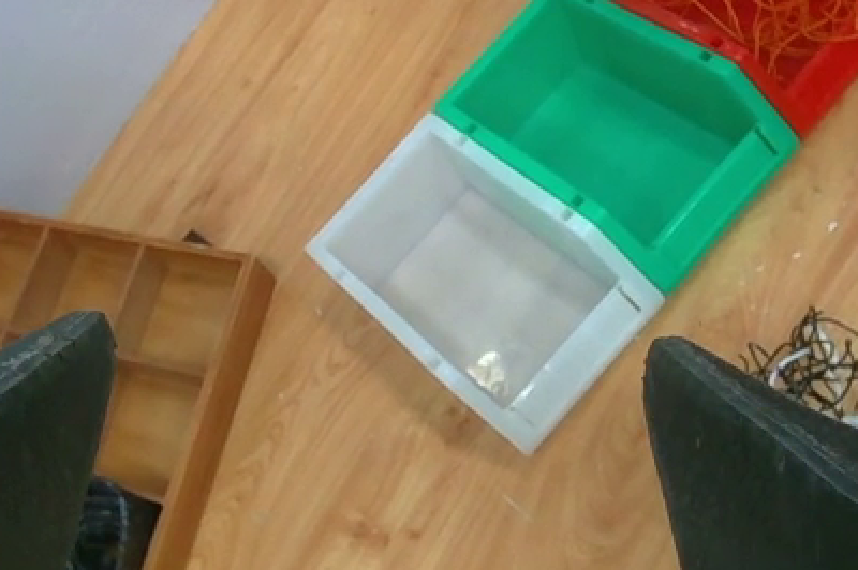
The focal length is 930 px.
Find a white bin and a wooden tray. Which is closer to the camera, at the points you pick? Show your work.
White bin: pixel (460, 251), depth ~ 63.0 cm
Wooden tray: pixel (24, 271), depth ~ 73.3 cm
Comparison: 63.0 < 73.3
Closer to the camera: white bin
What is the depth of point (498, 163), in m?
0.556
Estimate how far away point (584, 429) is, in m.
0.544
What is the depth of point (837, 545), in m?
0.085
